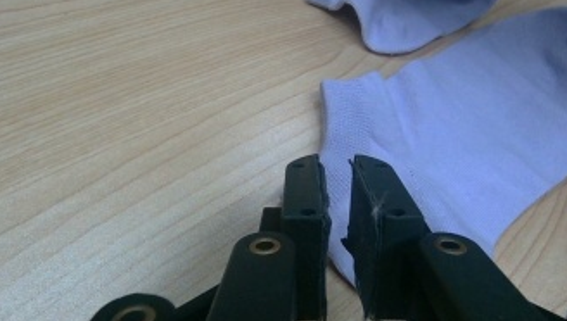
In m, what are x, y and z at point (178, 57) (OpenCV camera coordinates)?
(-0.046, -0.045, 0.168)

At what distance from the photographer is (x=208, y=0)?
192mm

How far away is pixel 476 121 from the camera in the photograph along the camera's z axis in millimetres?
165

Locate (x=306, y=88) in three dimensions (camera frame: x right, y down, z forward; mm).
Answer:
(10, -32, 168)

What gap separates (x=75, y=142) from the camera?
0.139 metres

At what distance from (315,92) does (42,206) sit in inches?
4.39

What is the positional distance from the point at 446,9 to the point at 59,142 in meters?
0.197

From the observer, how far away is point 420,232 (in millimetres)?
71

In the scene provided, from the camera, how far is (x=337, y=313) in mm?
116

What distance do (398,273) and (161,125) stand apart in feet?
0.356

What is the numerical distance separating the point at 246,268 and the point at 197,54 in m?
0.129

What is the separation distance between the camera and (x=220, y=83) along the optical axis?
16.3 centimetres

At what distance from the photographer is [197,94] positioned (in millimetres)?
158

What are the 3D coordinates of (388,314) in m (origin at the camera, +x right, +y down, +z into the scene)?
(0.021, 0.032, 0.075)

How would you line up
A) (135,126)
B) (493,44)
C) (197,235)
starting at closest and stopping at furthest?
(197,235), (135,126), (493,44)

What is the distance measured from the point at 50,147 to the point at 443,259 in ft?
0.440

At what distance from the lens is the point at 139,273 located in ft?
0.382

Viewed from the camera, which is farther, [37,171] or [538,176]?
[538,176]

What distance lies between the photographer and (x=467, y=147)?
15.7 cm

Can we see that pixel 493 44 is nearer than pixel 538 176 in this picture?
No

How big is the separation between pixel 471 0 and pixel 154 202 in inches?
7.78

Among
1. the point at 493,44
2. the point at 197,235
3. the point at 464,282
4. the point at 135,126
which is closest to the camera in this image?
the point at 464,282

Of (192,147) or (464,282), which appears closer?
(464,282)
